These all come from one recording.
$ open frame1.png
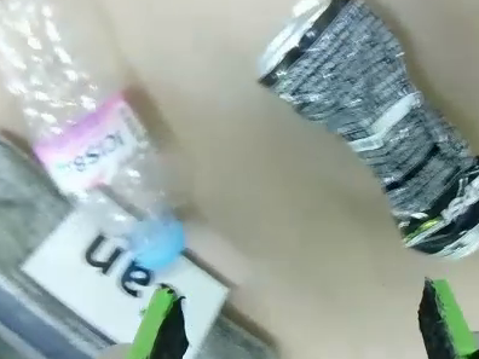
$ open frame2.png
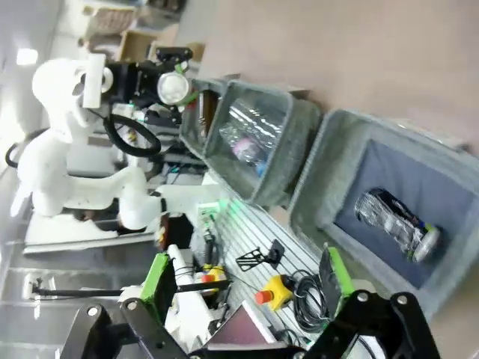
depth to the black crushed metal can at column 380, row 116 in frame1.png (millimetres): 174
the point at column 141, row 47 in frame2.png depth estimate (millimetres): 2290
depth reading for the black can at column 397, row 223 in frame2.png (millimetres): 318
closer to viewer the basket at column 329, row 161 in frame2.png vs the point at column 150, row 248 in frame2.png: basket at column 329, row 161 in frame2.png
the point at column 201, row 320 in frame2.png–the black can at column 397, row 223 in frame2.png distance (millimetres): 882
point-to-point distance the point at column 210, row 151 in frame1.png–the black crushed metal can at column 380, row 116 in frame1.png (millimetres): 106
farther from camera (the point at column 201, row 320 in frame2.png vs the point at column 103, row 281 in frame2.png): point at column 103, row 281 in frame2.png
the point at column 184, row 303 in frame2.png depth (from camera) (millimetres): 1109
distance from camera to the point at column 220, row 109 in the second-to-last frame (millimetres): 235
